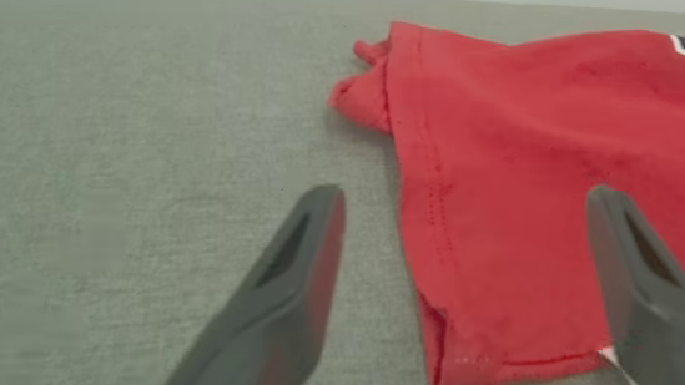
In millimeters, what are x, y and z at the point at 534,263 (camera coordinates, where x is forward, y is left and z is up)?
(216, -71, -26)

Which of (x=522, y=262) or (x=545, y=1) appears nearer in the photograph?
(x=522, y=262)

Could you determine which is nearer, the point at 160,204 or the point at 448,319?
the point at 448,319

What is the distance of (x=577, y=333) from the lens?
198 mm

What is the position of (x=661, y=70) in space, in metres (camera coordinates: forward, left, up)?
(0.260, -0.147, 0.057)

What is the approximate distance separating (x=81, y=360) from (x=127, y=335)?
0.014 metres

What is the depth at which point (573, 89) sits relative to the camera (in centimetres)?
27.7

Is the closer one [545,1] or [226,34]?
[226,34]

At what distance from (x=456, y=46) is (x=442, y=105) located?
64 millimetres

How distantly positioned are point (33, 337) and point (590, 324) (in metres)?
0.179

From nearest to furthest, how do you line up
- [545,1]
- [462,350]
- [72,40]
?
[462,350]
[72,40]
[545,1]

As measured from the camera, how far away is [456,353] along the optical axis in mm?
185

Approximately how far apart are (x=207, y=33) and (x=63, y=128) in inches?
4.41

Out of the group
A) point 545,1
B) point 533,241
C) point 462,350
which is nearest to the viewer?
point 462,350

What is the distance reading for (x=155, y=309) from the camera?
0.207 m

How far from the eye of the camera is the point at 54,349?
196 millimetres

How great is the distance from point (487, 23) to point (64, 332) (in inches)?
12.56

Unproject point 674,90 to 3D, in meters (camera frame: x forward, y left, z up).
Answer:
(0.258, -0.152, 0.047)

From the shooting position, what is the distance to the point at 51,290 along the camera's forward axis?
21.2 centimetres

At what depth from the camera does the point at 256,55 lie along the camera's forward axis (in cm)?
33.7

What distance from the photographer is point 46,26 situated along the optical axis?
1.170 feet

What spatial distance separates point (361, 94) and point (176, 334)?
0.428 ft

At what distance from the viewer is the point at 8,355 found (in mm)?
195
